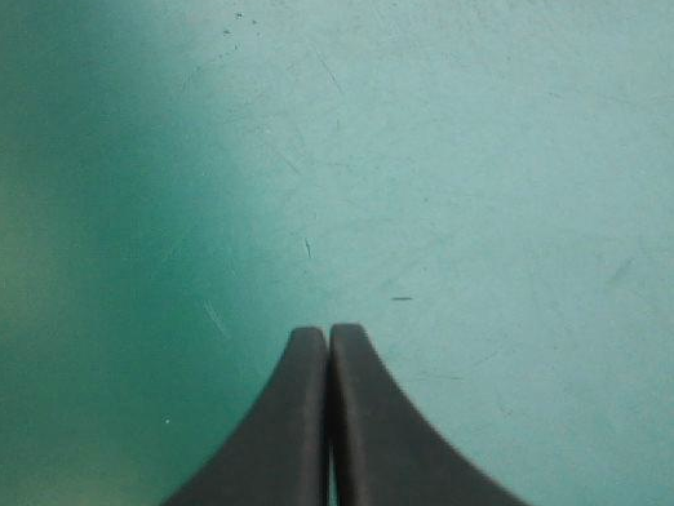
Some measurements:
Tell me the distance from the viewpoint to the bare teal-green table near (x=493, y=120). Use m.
0.328 m
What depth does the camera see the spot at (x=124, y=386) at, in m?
0.292 m
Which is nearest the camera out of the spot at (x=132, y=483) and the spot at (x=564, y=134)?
The spot at (x=132, y=483)
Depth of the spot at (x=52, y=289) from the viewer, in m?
0.308 m
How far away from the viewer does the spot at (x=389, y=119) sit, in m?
0.330 m
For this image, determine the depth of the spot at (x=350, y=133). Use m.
0.329 m
